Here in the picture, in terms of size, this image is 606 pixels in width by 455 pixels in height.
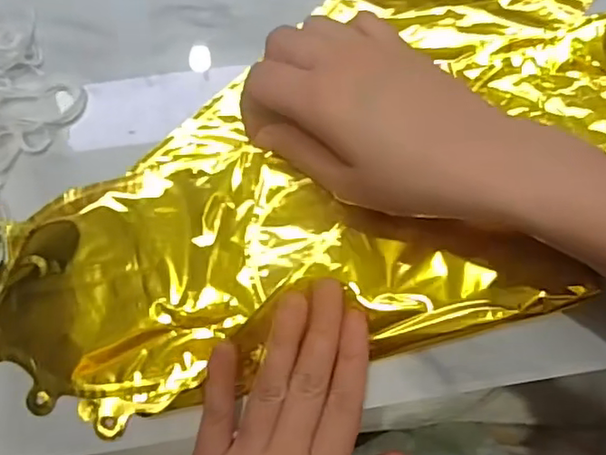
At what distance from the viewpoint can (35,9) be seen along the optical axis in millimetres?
345

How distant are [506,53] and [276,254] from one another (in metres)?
0.176

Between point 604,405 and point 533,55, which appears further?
point 604,405

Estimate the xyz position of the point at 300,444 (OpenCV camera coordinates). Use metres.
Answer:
(0.000, 0.106, 0.289)

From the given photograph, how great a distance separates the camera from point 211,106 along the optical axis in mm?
337

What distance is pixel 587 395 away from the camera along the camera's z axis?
1.562 feet

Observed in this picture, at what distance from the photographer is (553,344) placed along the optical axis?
312mm

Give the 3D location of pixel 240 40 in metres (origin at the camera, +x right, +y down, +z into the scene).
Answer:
(-0.034, -0.107, 0.342)

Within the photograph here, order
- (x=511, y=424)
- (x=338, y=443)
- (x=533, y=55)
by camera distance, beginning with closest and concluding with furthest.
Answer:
(x=338, y=443), (x=533, y=55), (x=511, y=424)

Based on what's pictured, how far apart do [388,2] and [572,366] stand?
0.230 metres

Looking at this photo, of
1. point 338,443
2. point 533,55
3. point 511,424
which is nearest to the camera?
point 338,443

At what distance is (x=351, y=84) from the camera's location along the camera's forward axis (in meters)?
0.254

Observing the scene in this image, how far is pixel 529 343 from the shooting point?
1.019 feet

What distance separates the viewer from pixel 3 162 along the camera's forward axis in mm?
332

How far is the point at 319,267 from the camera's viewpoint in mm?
310

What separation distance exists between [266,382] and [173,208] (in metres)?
0.107

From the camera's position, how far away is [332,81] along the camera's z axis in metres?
0.258

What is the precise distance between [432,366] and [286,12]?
0.215 meters

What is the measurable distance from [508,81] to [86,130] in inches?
9.40

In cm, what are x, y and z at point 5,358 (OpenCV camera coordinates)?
(-15.3, 6.8, 31.9)

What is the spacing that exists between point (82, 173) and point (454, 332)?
0.219 meters

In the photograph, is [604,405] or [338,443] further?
[604,405]
